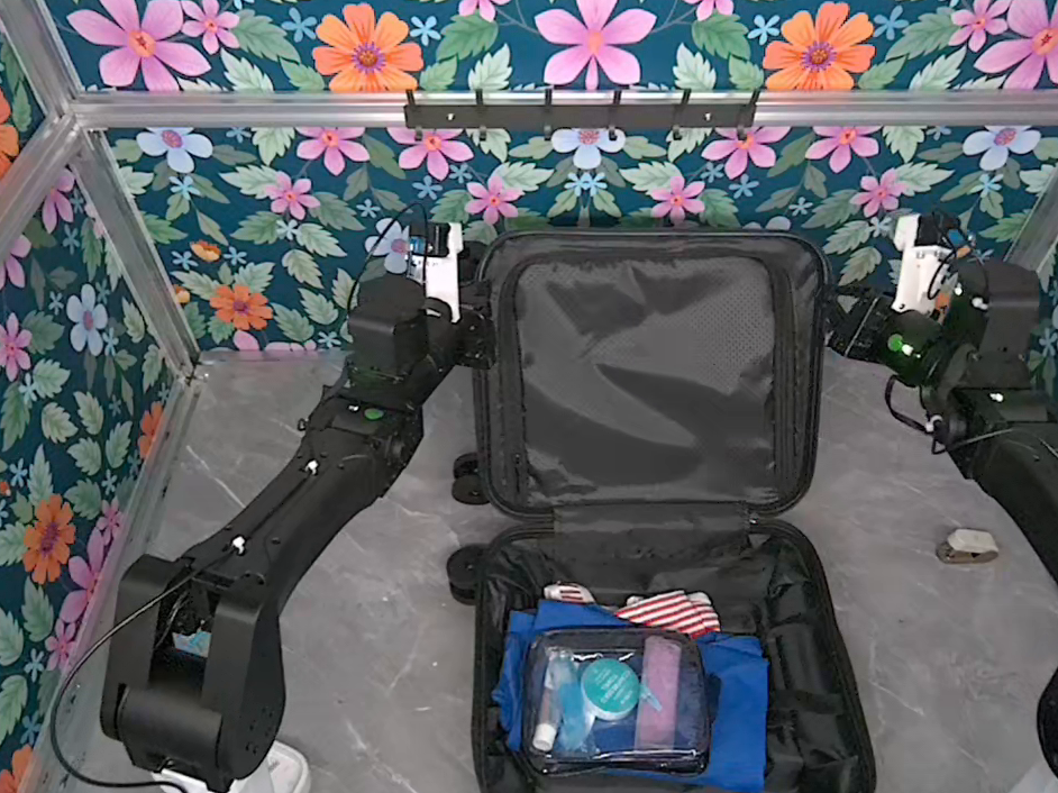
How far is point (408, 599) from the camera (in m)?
0.977
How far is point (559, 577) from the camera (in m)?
0.961
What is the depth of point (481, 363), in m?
0.795
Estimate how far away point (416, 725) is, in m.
0.893
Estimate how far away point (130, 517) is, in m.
1.103
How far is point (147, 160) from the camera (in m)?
1.007
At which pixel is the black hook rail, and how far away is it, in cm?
(477, 114), 93.1 cm
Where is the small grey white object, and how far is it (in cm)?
(955, 547), 99.0 cm
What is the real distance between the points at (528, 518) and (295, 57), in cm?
57.4
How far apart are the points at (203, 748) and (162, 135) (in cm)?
77.2
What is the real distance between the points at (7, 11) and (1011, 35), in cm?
106.4
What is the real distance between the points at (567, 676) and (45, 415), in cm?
65.8
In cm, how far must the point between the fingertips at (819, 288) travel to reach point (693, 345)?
14.1
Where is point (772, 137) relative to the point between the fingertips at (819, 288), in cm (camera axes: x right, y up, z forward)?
-0.7, 20.8, 14.6
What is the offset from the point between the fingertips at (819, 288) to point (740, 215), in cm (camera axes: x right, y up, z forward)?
-2.3, 13.7, 23.5
